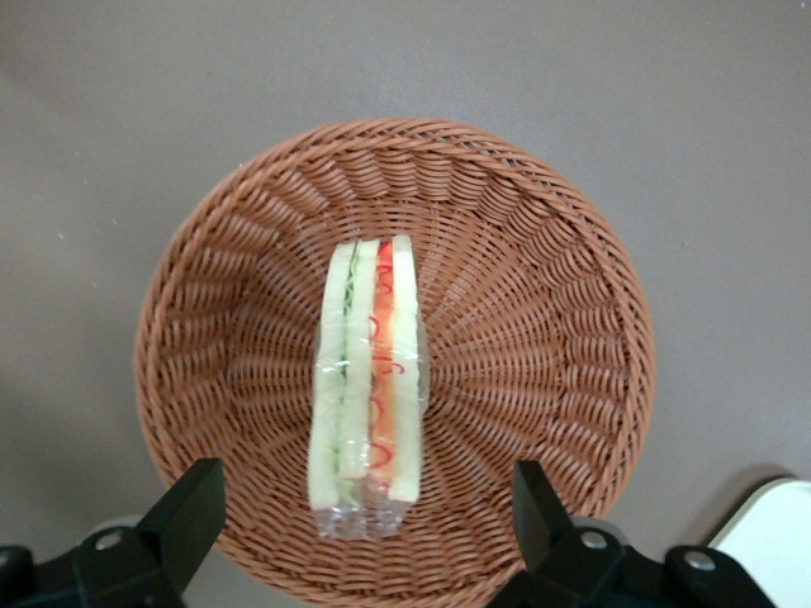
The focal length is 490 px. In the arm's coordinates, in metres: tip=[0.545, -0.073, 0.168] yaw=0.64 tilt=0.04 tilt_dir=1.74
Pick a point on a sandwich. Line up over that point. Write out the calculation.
Sandwich: at (368, 386)
Where the gripper would land: (379, 409)
Error right in the image ≈ -0.005 m
Error up in the image ≈ 0.008 m
Image right, in the arm's axes = (cos(yaw), sin(yaw)) = (cos(0.64), sin(0.64)) = (0.802, 0.597)
Image up, in the arm's axes = (-sin(yaw), cos(yaw)) = (-0.597, 0.802)
Move = error right × image right + error up × image up = -0.005 × (0.802, 0.597) + 0.008 × (-0.597, 0.802) = (-0.009, 0.003) m
Target = tip + move = (0.545, -0.073) + (-0.009, 0.003) = (0.536, -0.070) m
Length of the move = √((-0.009)² + 0.003²) = 0.009 m
Lined up to begin with (within 0.02 m)? 0.009 < 0.02, so yes
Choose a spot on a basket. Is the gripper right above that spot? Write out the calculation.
Basket: at (532, 291)
Where the gripper would land: (379, 409)
Error right in the image ≈ 0.095 m
Error up in the image ≈ 0.044 m
Image right, in the arm's axes = (cos(yaw), sin(yaw)) = (cos(0.64), sin(0.64)) = (0.802, 0.597)
Image up, in the arm's axes = (-sin(yaw), cos(yaw)) = (-0.597, 0.802)
Move = error right × image right + error up × image up = 0.095 × (0.802, 0.597) + 0.044 × (-0.597, 0.802) = (0.050, 0.092) m
Target = tip + move = (0.545, -0.073) + (0.050, 0.092) = (0.595, 0.019) m
Length of the move = √(0.050² + 0.092²) = 0.105 m
Lined up (within 0.02 m)? 0.105 ≥ 0.02, so no
